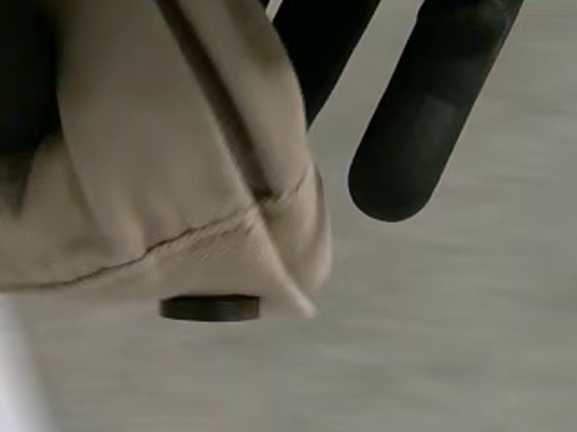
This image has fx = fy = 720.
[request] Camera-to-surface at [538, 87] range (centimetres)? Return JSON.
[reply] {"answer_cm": 52.0}
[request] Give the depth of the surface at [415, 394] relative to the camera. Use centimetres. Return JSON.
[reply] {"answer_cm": 49.0}
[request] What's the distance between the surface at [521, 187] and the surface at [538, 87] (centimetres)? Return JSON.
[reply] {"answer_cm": 7.2}
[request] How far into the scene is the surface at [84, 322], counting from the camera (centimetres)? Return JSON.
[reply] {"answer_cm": 52.2}
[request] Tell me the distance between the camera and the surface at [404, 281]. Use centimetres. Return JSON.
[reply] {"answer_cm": 50.5}
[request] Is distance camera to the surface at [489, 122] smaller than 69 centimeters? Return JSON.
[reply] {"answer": true}
